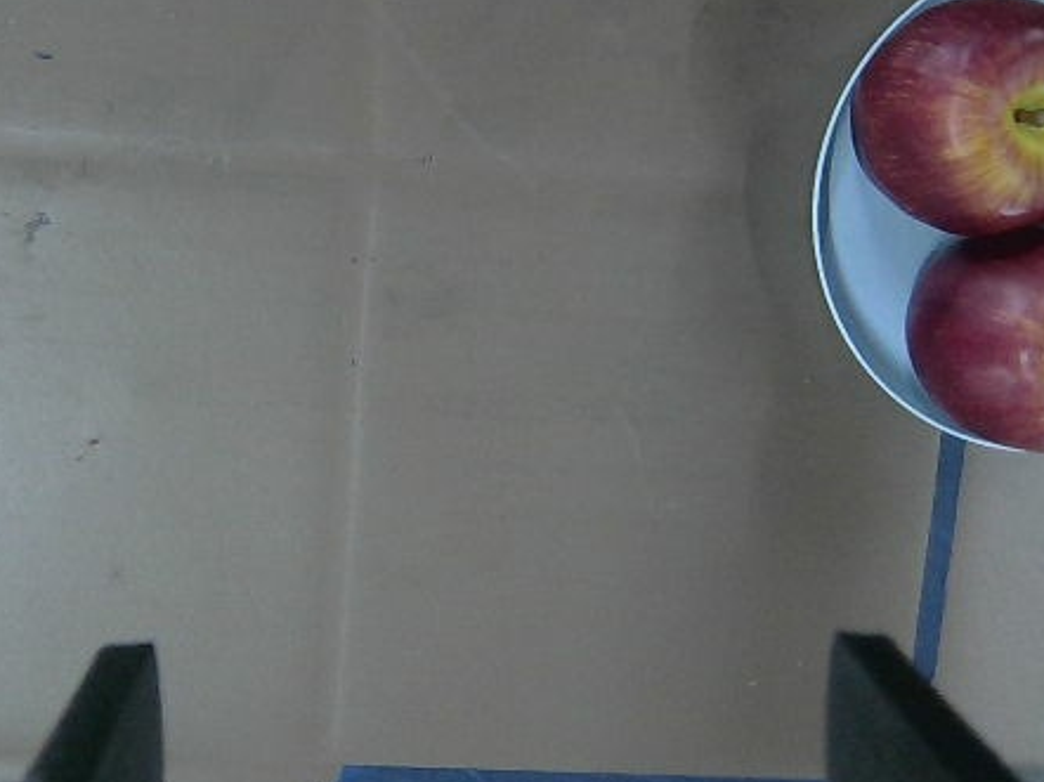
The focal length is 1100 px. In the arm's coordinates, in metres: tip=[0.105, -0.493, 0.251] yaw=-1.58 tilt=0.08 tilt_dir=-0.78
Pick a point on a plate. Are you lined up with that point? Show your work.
Plate: at (870, 244)
Spot straight below the gripper: (405, 396)
Offset right in the picture ≈ 0.174 m
Offset up in the picture ≈ 0.054 m
Picture right, in the arm's axes = (cos(yaw), sin(yaw)) = (cos(-1.58), sin(-1.58)) = (-0.009, -1.000)
Picture up, in the arm's axes = (-sin(yaw), cos(yaw)) = (1.000, -0.009)
Move = offset right · picture right + offset up · picture up = 0.174 · (-0.009, -1.000) + 0.054 · (1.000, -0.009) = (0.052, -0.174) m
New position = tip + move = (0.105, -0.493) + (0.052, -0.174) = (0.157, -0.667) m
Length of the move = √(0.052² + (-0.174)²) = 0.182 m
Lined up (within 0.02 m)? 0.182 ≥ 0.02, so no
